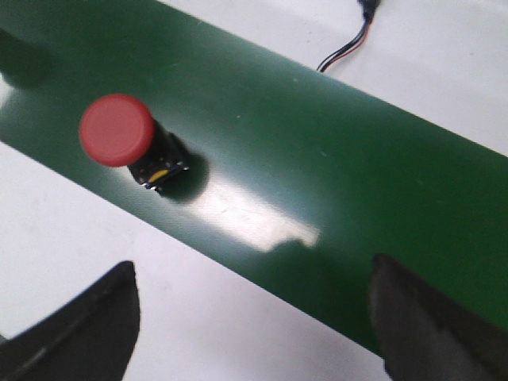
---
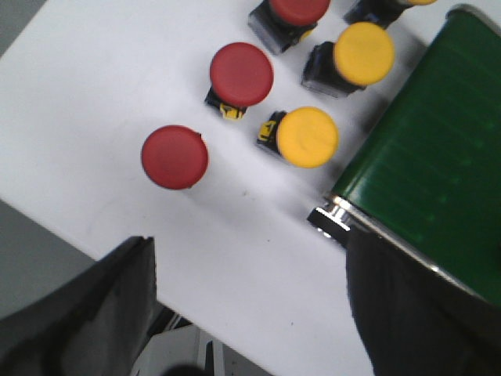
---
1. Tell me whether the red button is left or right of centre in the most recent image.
Left.
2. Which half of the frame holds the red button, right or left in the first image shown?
Left.
